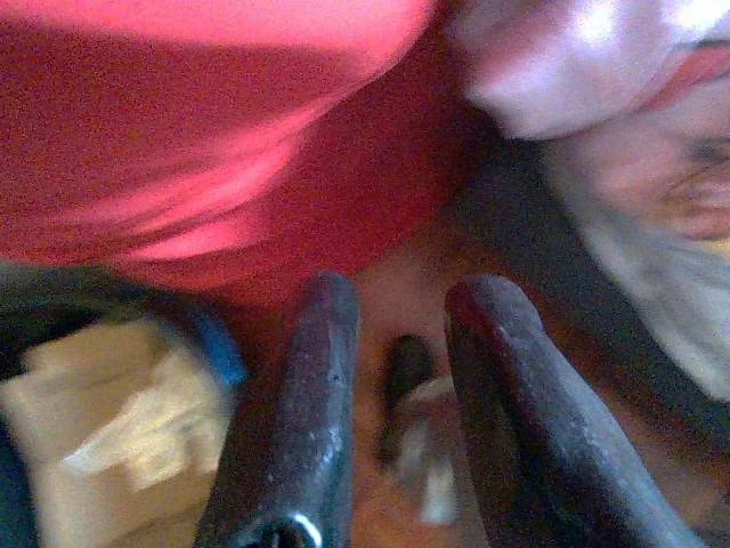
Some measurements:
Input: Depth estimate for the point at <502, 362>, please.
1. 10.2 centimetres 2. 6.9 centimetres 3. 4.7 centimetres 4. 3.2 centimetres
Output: 2
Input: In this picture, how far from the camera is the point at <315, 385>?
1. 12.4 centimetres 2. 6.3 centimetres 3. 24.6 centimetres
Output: 2
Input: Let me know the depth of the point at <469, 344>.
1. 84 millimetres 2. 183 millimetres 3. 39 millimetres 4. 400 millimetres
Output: 1
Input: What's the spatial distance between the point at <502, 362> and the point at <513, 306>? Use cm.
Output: 1.5 centimetres
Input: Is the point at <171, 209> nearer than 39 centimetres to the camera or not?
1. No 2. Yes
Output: 2
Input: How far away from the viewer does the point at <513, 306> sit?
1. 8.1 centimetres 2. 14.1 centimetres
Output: 1
